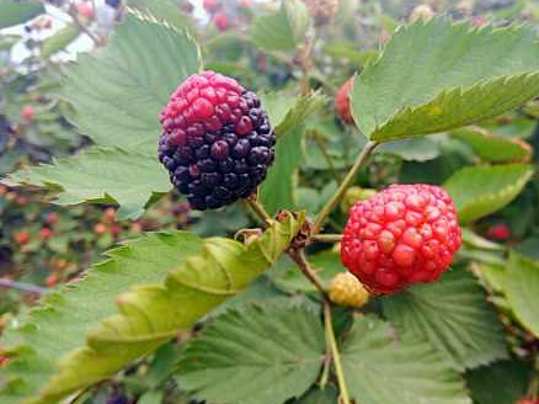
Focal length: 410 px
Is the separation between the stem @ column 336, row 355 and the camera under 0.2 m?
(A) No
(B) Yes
(B) Yes
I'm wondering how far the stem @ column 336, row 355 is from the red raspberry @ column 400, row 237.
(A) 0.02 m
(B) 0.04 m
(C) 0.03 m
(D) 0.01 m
(B) 0.04 m
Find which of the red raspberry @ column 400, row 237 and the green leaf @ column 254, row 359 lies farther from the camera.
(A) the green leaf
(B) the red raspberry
(A) the green leaf
